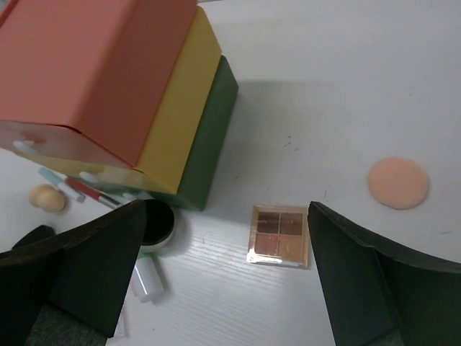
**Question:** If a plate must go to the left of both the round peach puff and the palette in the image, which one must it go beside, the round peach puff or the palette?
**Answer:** the palette

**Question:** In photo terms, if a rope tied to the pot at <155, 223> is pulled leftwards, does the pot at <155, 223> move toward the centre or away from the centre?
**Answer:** away from the centre

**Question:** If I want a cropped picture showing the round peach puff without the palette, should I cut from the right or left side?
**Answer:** left

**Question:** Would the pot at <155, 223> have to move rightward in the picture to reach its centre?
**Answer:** yes

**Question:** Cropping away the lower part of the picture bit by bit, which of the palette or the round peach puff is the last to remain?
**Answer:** the round peach puff

